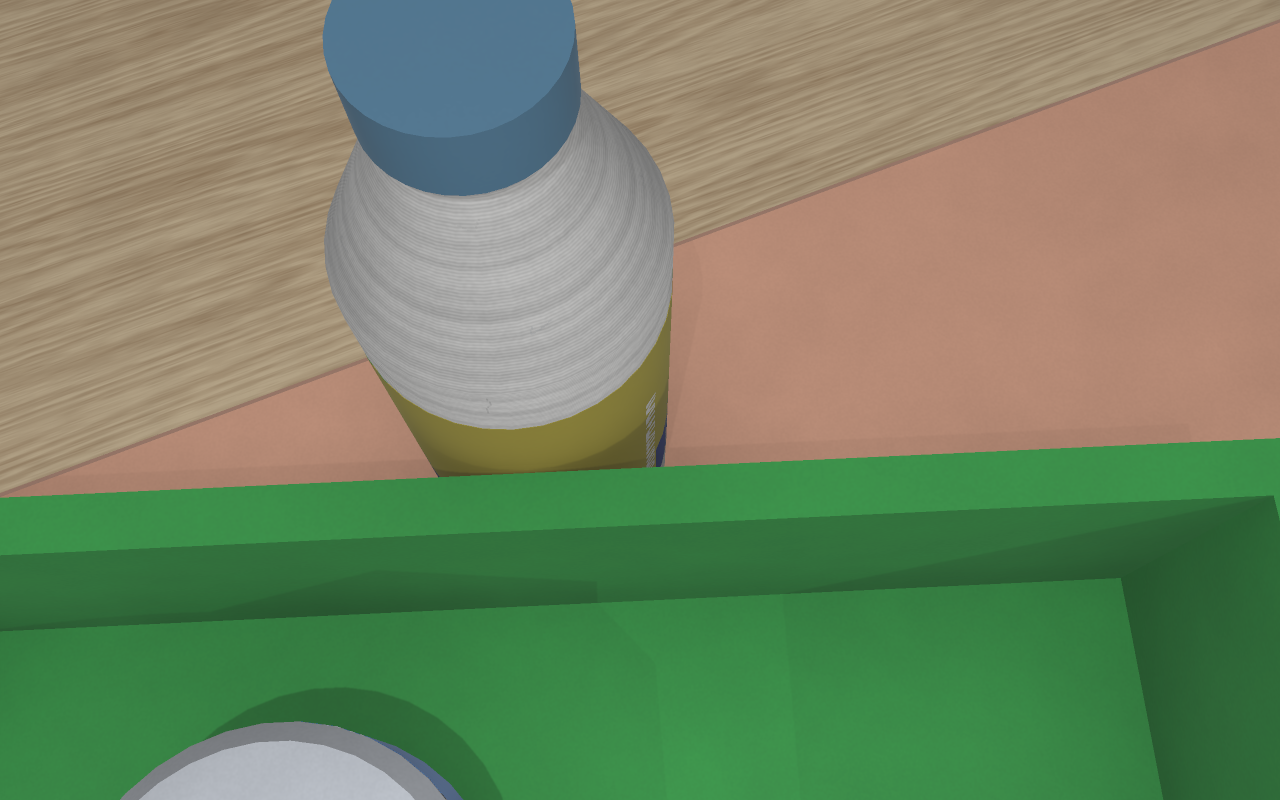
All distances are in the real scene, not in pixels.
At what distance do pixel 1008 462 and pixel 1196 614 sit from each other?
2.53 inches

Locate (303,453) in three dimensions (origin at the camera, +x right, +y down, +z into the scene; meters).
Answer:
(-0.084, 0.013, 0.291)

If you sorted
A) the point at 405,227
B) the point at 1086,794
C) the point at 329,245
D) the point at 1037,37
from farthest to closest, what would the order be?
the point at 1037,37
the point at 1086,794
the point at 329,245
the point at 405,227

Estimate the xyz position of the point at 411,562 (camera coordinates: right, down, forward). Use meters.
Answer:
(-0.044, 0.032, 0.226)

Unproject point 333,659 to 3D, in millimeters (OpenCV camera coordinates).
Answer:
(-71, 60, 270)

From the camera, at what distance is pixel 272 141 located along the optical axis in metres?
1.183

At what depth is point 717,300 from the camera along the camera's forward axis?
0.999ft

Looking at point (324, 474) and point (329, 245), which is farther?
point (324, 474)

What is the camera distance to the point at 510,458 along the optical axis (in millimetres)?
205

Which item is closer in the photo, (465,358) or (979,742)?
(465,358)

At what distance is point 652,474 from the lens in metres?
0.210

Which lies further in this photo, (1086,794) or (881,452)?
(881,452)

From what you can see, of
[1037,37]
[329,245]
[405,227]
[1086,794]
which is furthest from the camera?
[1037,37]

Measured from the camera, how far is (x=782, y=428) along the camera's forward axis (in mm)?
292

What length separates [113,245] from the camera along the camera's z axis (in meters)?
1.143

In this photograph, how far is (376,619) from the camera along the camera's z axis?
273 millimetres

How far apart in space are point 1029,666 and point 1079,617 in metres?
0.017

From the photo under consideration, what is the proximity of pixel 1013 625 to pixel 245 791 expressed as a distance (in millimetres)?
172

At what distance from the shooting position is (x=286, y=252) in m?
1.139

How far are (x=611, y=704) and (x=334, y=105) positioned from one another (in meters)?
1.049

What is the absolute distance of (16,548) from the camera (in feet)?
0.677

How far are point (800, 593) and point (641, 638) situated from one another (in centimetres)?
3.9

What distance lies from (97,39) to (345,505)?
121.2 centimetres
